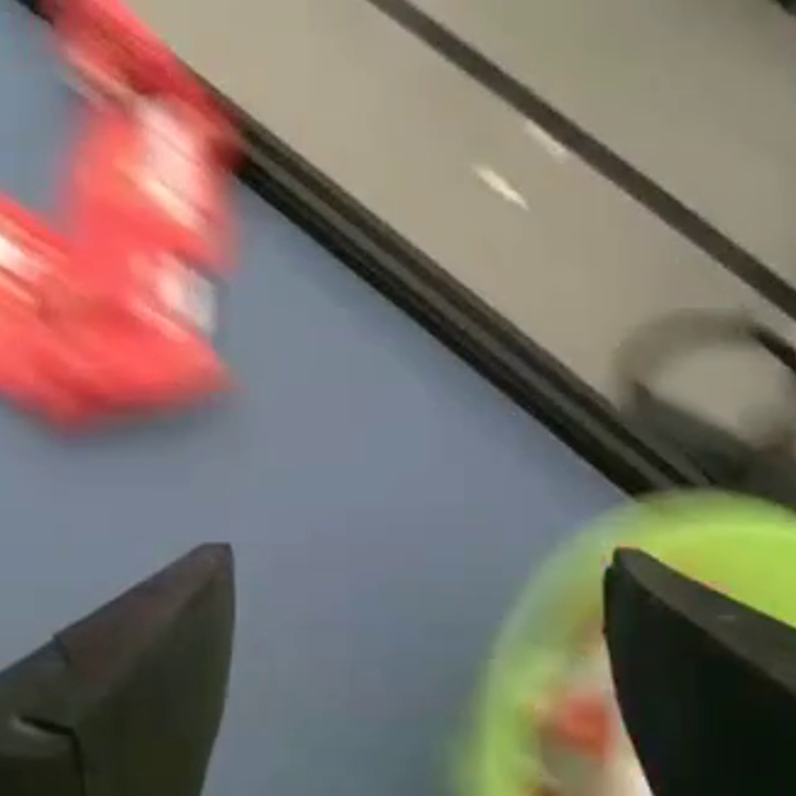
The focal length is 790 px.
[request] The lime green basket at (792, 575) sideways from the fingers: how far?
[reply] Right by 12.1 cm.
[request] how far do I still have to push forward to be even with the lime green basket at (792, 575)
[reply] Around 11.0 cm.
